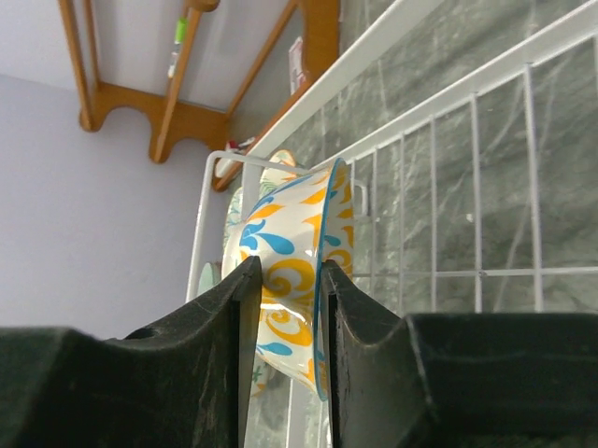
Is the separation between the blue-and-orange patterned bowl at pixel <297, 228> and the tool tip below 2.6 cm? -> yes
